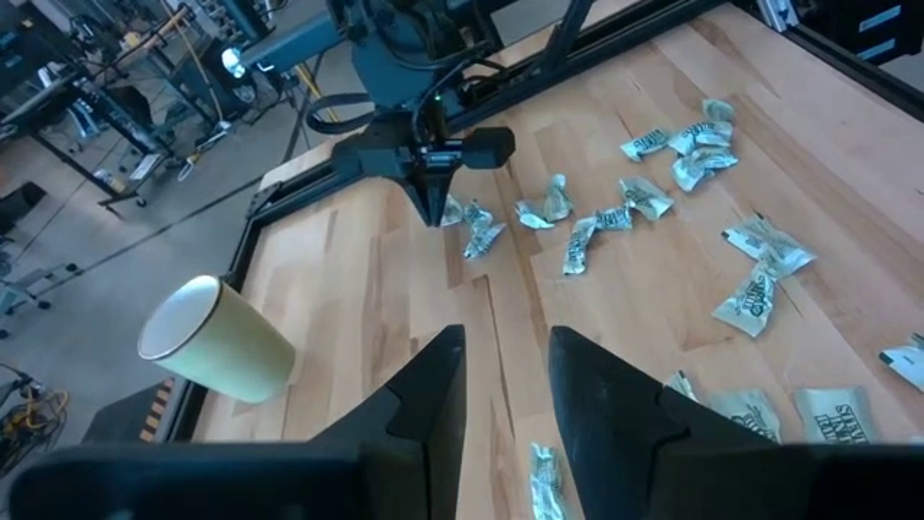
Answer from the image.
length the taller beige cup please
Report lengths in centimeters. ~14.0 centimetres.
the taller beige cup, width
Report lengths in centimeters. ~8.7 centimetres.
Checking: how far is the taller beige cup from my camera right now? Report lengths in centimeters. ~41.8 centimetres.
